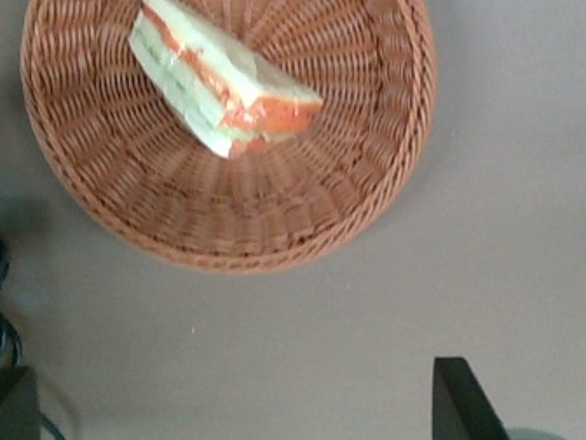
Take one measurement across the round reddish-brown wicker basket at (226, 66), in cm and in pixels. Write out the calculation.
Actual span ≈ 29.2 cm
Edge pixels: (21, 66), (435, 66)
Apparent span = 435 - 21 = 414 px
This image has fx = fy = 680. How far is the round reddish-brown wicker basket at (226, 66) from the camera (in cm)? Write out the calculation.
Distance from the camera = focal length · actual span / apparent span = 680 · 29.2 / 414 = 48.0 cm
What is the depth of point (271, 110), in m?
0.46
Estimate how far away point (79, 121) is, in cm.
51.1
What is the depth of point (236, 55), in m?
0.47
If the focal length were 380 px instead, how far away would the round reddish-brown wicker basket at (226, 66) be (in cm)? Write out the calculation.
Distance from the camera = focal length · actual span / apparent span = 380 · 29.2 / 414 = 26.8 cm
